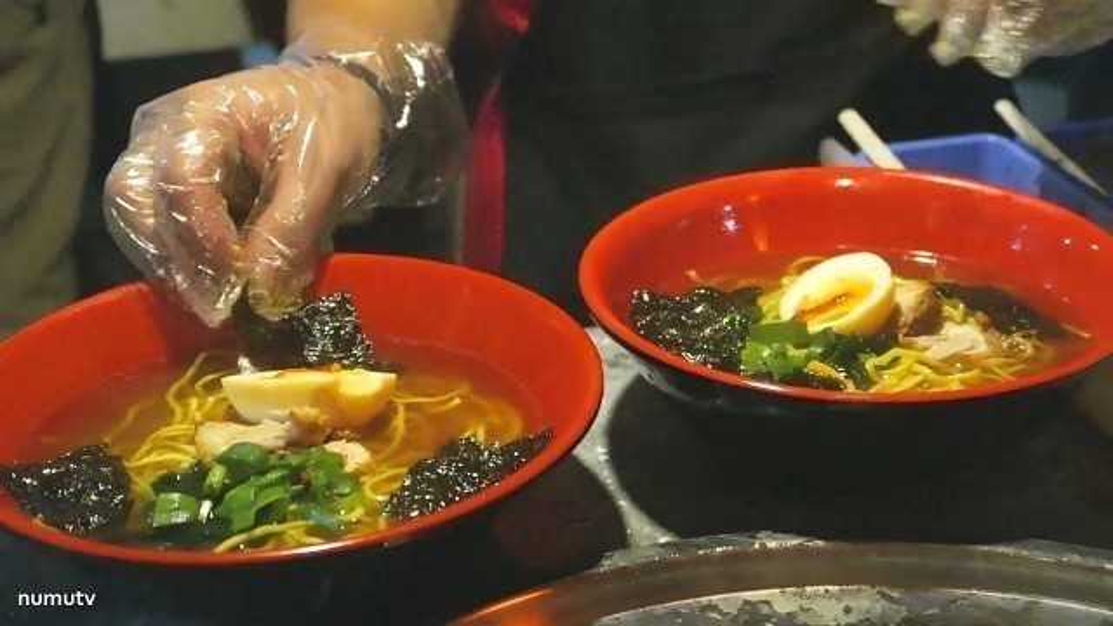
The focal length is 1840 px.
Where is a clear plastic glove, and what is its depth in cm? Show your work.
Pixel: (279, 169)
Endpoints: (119, 242), (453, 89)
Apparent size = √((453 - 119)² + (242 - 89)²) = 367 px
Real size ≈ 13.3 cm
Depth = focal length · real size / apparent size = 1840 · 13.3 / 367 = 66.7 cm
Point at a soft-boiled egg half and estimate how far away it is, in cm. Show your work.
Pixel: (312, 395)
Endpoints: (226, 395), (393, 395)
Apparent size = 393 - 226 = 167 px
Real size ≈ 5.6 cm
Depth = focal length · real size / apparent size = 1840 · 5.6 / 167 = 61.7 cm
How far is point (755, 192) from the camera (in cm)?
70.4
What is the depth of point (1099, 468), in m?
0.614
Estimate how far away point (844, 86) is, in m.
0.849
